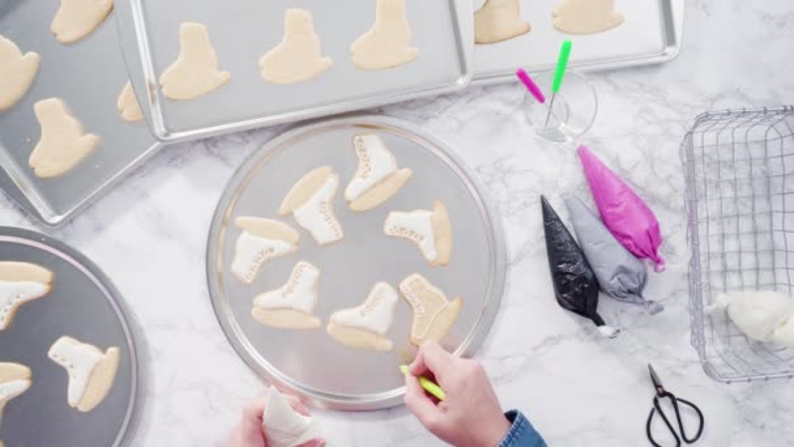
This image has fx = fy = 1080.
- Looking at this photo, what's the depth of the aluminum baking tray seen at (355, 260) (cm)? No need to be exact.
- about 132 cm
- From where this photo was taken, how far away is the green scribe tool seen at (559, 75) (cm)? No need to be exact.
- about 126 cm
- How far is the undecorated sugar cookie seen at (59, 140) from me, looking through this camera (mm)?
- about 1291 mm
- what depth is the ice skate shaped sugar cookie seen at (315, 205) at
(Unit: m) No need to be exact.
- about 1.31 m
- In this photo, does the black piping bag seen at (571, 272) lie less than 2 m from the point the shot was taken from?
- yes
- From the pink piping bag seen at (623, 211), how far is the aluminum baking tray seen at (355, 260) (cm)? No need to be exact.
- about 33 cm
